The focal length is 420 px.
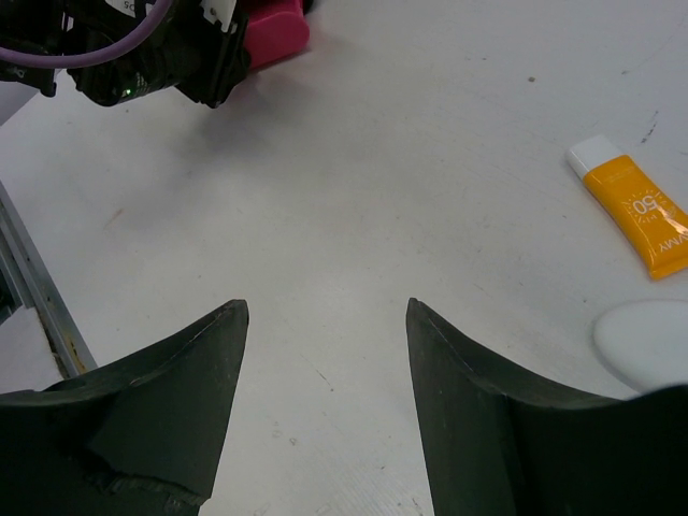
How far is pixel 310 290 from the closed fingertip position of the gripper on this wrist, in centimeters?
22.1

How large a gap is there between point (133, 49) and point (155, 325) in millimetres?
243

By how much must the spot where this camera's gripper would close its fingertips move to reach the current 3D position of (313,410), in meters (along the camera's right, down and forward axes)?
(-0.018, 0.095, 0.174)

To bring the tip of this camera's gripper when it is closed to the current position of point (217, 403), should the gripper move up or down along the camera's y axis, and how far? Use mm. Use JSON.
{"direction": "down", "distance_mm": 22}

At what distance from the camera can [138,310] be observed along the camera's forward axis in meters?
0.43

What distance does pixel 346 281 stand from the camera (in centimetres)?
36.1

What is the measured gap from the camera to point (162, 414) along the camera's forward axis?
0.08m

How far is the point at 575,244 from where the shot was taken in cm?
31.0

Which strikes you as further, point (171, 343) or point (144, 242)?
point (144, 242)

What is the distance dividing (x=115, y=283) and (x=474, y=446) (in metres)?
0.47

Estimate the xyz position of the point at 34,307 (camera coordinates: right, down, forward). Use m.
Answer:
(-0.359, 0.051, 0.483)

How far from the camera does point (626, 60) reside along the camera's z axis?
361mm

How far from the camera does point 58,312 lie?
47.6 cm

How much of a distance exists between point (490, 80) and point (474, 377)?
0.39m

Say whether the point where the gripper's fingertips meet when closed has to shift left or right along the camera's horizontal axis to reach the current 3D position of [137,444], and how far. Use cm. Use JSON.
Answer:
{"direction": "left", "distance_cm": 2.9}

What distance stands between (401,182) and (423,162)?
0.088 ft

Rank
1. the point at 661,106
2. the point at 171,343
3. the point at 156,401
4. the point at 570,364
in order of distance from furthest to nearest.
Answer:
1. the point at 661,106
2. the point at 570,364
3. the point at 171,343
4. the point at 156,401

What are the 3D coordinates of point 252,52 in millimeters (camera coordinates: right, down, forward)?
(-108, -248, 489)

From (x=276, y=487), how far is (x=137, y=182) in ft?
1.30

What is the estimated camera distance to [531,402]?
0.207 feet

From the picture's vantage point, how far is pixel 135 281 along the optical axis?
44.6 cm

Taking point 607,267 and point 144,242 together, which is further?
point 144,242

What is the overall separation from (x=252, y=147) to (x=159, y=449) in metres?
0.43

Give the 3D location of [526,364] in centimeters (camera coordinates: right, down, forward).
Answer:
(12.4, 6.9, 28.7)

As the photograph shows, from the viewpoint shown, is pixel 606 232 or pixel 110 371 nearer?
pixel 110 371

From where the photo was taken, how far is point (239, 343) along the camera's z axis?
142mm

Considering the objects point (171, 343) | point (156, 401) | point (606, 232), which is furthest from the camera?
point (606, 232)
